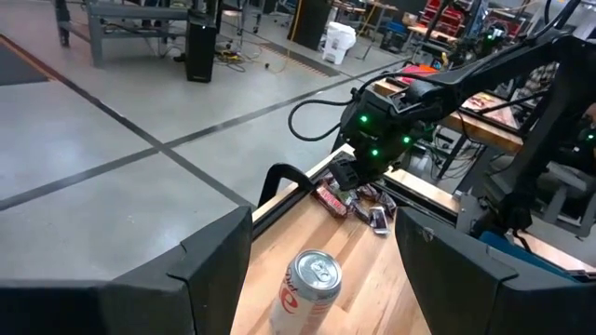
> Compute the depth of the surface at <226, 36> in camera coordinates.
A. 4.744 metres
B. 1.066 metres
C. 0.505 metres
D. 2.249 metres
A
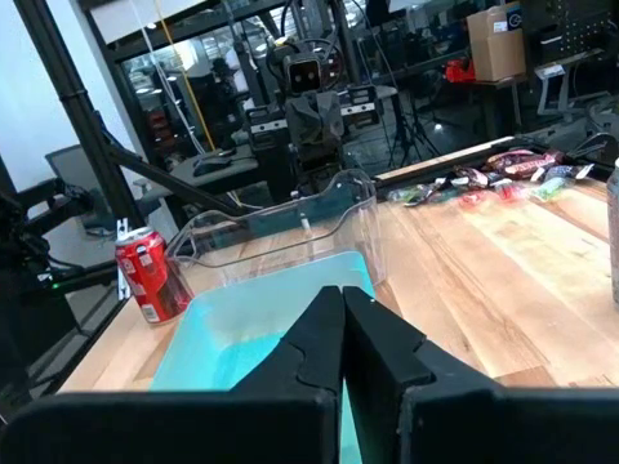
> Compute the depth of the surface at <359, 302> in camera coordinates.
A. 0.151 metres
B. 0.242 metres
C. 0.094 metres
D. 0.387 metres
C
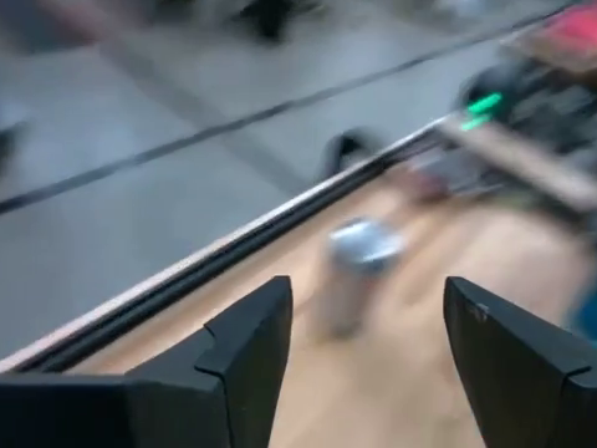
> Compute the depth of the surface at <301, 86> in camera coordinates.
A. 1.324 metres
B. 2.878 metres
B
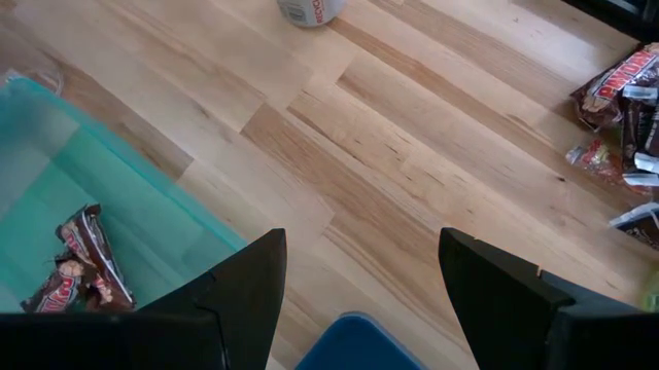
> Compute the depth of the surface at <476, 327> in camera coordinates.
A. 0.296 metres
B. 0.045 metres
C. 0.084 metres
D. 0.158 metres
C
